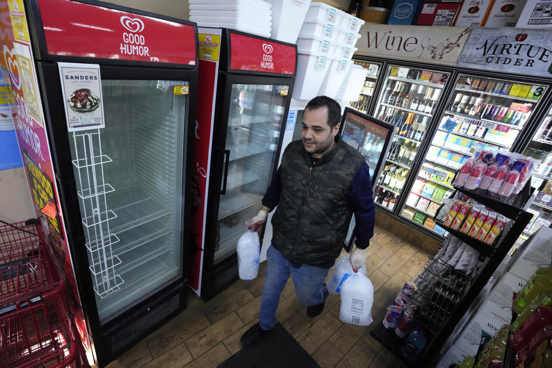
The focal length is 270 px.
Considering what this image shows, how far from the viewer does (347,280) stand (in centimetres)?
182

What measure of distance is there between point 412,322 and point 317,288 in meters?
0.98

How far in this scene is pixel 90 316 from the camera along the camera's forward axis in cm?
160

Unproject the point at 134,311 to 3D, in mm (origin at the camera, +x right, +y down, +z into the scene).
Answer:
(-985, 889, 1900)

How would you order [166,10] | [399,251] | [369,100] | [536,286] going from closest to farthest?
[536,286] < [166,10] < [399,251] < [369,100]

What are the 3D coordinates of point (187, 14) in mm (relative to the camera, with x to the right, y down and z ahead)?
(-683, -1309, 2096)

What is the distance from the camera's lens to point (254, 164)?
2602 mm

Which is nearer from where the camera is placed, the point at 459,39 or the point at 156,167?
the point at 156,167

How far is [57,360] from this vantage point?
5.65 feet

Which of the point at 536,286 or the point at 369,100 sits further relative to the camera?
the point at 369,100

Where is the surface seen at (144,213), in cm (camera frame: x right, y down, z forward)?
(-99, 22, 204)

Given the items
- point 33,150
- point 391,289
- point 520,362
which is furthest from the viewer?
point 391,289

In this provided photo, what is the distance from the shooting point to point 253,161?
2.59 metres

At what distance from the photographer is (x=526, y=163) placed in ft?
6.29

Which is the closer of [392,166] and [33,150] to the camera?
[33,150]

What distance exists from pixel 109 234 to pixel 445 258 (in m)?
2.45

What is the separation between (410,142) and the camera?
4.28 m

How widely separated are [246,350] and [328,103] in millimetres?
1923

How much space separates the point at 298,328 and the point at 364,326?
2.07 feet

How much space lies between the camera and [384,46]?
12.6 feet

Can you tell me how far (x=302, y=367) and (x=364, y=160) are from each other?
1640 mm

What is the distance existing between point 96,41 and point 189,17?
0.99 meters

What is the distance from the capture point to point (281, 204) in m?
1.89
